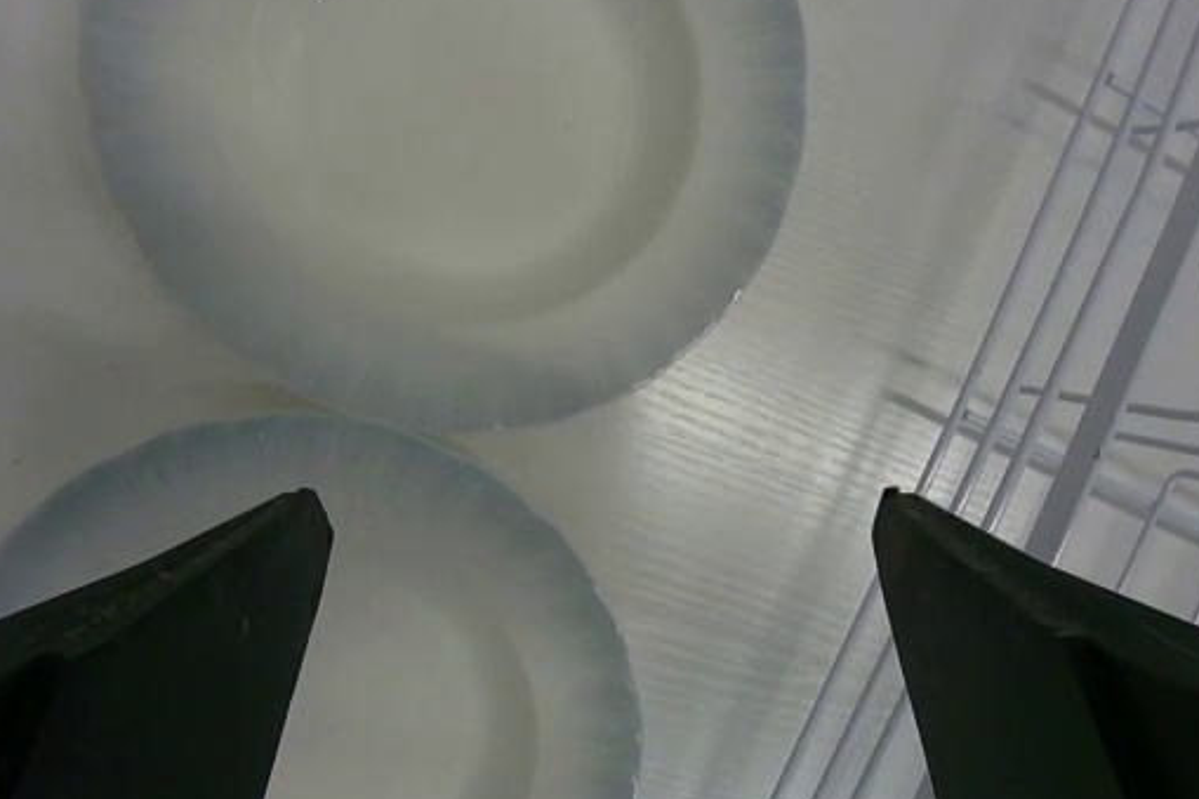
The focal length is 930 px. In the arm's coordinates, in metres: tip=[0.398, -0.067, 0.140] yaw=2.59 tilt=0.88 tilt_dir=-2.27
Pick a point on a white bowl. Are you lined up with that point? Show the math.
White bowl: pixel (448, 102)
Where the gripper would land if it went straight down: (535, 460)
Error right in the image: about -0.024 m
Error up in the image: about 0.102 m
Image right, in the arm's axes = (cos(yaw), sin(yaw)) = (cos(2.59), sin(2.59)) = (-0.852, 0.524)
Image up, in the arm's axes = (-sin(yaw), cos(yaw)) = (-0.524, -0.852)
Move = error right * image right + error up * image up = -0.024 * (-0.852, 0.524) + 0.102 * (-0.524, -0.852) = (-0.033, -0.099) m
New position = tip + move = (0.398, -0.067) + (-0.033, -0.099) = (0.365, -0.166) m
Length of the move = sqrt((-0.033)^2 + (-0.099)^2) = 0.104 m
Lined up (within 0.02 m)? 0.104 >= 0.02, so no
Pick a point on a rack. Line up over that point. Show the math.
Rack: pixel (1181, 458)
Where the gripper would land if it went straight down: (535, 460)
Error right in the image: about 0.216 m
Error up in the image: about -0.003 m
Image right, in the arm's axes = (cos(yaw), sin(yaw)) = (cos(2.59), sin(2.59)) = (-0.852, 0.524)
Image up, in the arm's axes = (-sin(yaw), cos(yaw)) = (-0.524, -0.852)
Move = error right * image right + error up * image up = 0.216 * (-0.852, 0.524) + (-0.003) * (-0.524, -0.852) = (-0.182, 0.116) m
New position = tip + move = (0.398, -0.067) + (-0.182, 0.116) = (0.216, 0.049) m
Length of the move = sqrt((-0.182)^2 + 0.116^2) = 0.216 m
Lined up already (within 0.02 m)? 0.216 >= 0.02, so no
